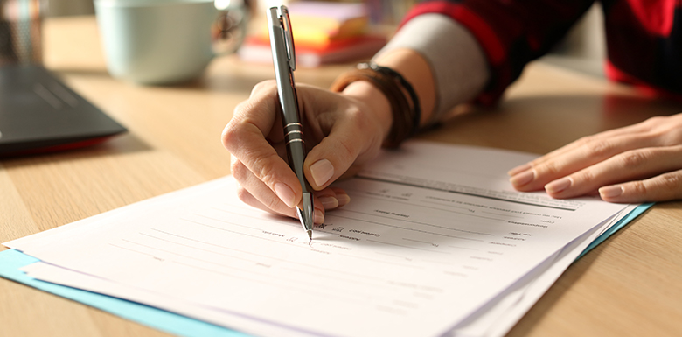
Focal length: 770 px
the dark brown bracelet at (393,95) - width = 6 cm
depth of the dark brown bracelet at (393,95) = 51 cm
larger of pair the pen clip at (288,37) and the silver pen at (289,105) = The silver pen
